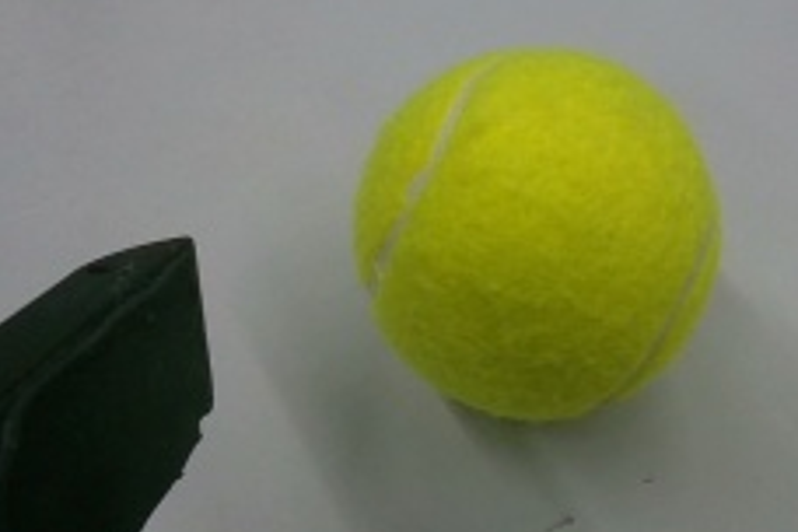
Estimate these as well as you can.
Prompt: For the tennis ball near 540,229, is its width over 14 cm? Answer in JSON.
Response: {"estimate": false}

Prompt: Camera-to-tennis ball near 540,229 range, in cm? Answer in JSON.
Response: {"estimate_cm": 11.0}

